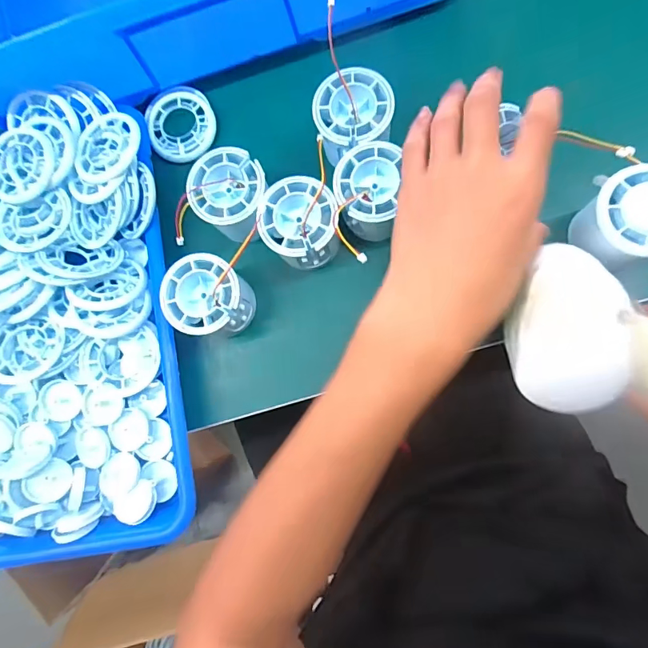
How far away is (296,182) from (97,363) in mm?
200

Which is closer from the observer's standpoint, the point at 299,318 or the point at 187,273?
the point at 187,273

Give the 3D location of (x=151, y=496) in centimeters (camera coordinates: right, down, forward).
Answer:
(-12.6, 12.6, 32.7)

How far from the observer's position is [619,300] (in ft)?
0.82

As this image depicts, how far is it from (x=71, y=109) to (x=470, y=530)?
1.619 ft

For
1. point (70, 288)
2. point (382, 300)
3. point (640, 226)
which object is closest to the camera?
point (382, 300)

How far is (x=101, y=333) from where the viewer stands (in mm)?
327

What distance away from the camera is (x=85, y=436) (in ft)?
1.11

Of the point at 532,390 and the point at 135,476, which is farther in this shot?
the point at 135,476

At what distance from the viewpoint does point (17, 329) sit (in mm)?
329

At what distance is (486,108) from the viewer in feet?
0.81

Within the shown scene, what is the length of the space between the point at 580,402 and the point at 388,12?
0.32 m

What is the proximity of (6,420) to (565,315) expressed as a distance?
38.7 centimetres

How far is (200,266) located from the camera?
309 millimetres

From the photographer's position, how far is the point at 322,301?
1.189ft

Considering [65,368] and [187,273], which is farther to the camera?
[65,368]

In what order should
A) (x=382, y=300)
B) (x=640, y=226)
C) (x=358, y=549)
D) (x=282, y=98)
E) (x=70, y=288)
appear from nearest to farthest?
(x=382, y=300) < (x=640, y=226) < (x=70, y=288) < (x=282, y=98) < (x=358, y=549)

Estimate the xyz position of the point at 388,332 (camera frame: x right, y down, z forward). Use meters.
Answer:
(0.034, 0.004, 0.233)

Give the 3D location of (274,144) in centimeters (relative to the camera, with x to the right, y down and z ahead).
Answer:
(-4.0, -14.5, 36.1)

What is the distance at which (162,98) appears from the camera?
14.51 inches

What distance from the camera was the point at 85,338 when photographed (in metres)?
0.33

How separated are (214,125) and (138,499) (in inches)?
11.69

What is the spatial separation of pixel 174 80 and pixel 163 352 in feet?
0.73
